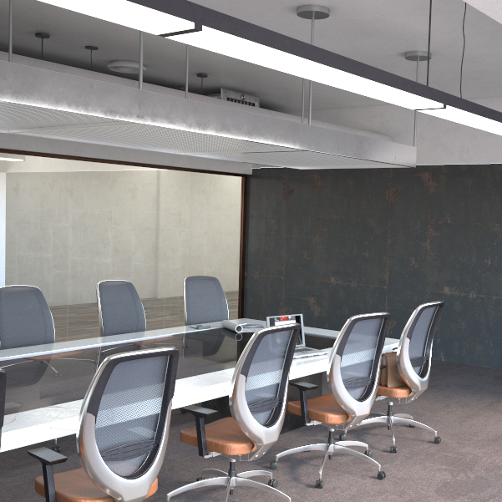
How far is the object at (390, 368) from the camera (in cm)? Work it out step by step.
Edge pixels: (394, 350), (395, 387)
Real span ≈ 30.6 cm
Apparent span = √((395 - 394)² + (387 - 350)²) = 37 px
Focal length ≈ 740 px
Depth = focal length · real span / apparent span = 740 · 30.6 / 37 = 612.0 cm
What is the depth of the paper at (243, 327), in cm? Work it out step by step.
Edge pixels: (223, 327), (263, 324)
Real span ≈ 37.4 cm
Apparent span = √((263 - 223)² + (327 - 324)²) = 40 px
Depth = focal length · real span / apparent span = 740 · 37.4 / 40 = 691.9 cm
